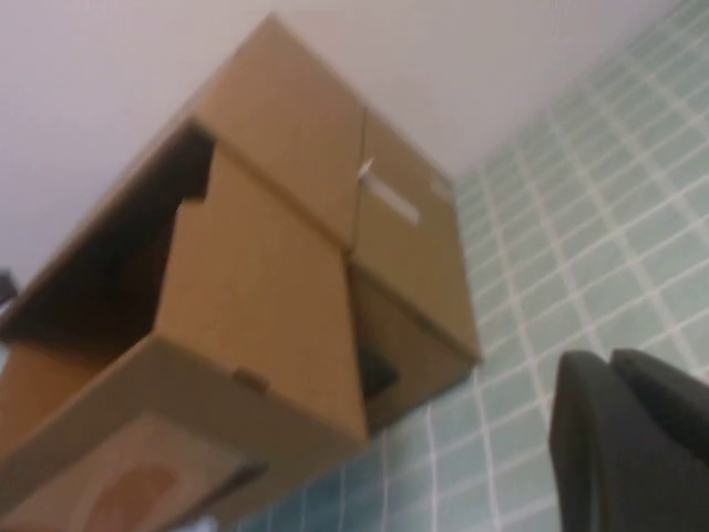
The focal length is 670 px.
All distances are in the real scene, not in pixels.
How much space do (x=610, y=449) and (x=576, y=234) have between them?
1.571ft

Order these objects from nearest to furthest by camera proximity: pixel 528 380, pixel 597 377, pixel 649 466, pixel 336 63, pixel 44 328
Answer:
1. pixel 649 466
2. pixel 597 377
3. pixel 528 380
4. pixel 44 328
5. pixel 336 63

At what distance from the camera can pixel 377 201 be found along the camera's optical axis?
21.07 inches

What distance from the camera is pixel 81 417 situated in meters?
0.323

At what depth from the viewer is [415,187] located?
0.634m

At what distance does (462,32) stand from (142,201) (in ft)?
1.209

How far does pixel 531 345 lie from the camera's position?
1.532 ft

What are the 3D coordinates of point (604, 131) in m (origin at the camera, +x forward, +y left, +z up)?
(0.591, -0.227, 0.125)

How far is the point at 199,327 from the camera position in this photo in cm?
29.3

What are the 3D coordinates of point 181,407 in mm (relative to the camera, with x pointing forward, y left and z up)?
(315, 77, -63)

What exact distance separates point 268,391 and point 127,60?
464 mm

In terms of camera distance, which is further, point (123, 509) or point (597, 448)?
point (123, 509)

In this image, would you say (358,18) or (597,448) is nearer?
(597,448)

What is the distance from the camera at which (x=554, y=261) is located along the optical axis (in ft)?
1.689

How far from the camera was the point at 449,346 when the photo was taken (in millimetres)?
486

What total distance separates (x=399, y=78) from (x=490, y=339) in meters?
0.309

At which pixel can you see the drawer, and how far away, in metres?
[256,300], 0.336 metres

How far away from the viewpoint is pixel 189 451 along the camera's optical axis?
345 millimetres
